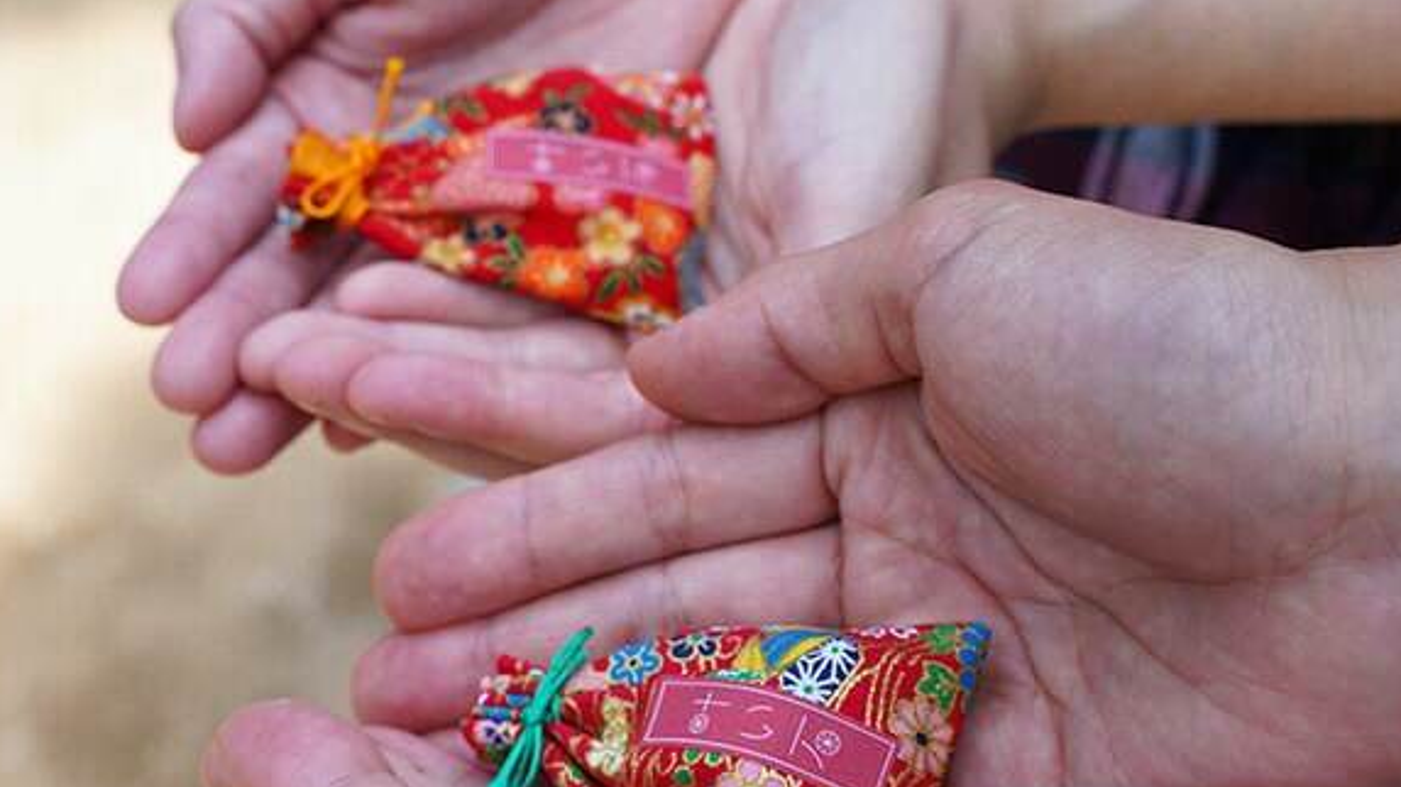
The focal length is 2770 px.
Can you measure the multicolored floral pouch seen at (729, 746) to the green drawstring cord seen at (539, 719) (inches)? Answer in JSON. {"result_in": 1.1}
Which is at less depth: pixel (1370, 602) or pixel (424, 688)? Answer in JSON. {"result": "pixel (1370, 602)"}
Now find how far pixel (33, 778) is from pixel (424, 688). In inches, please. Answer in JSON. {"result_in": 5.6}
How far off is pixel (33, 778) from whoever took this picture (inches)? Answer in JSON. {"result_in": 21.4}
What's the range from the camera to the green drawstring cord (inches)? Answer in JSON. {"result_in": 16.0}
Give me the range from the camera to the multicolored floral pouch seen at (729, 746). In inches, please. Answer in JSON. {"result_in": 15.7}
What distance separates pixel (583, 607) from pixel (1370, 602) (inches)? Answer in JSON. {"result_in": 4.8}
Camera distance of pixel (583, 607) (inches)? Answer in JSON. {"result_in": 17.0}
